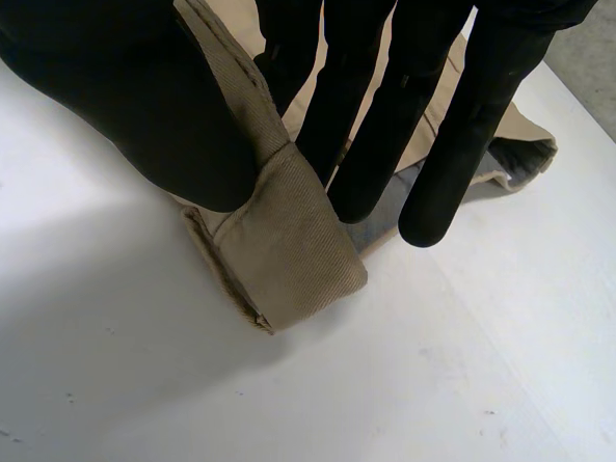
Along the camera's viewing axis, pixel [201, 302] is 0.15 meters out.
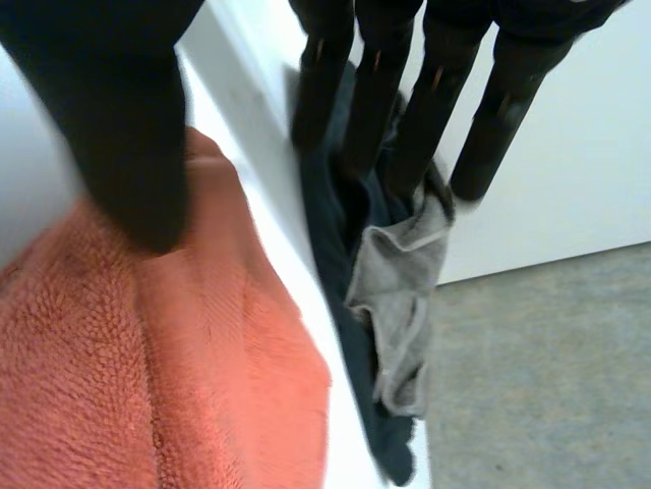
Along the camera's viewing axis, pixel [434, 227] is 0.51 meters out.
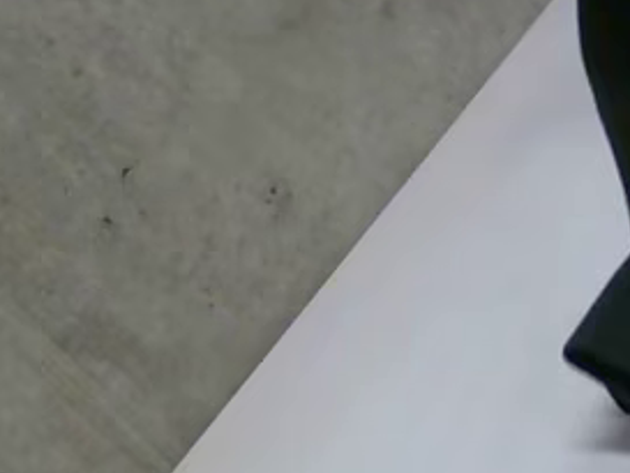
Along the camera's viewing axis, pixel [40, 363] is 0.59 meters out.
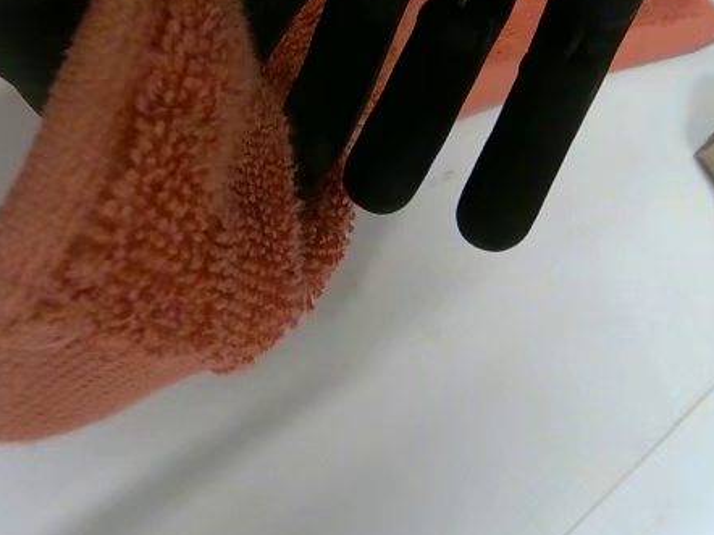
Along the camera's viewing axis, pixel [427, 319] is 0.22 meters out.
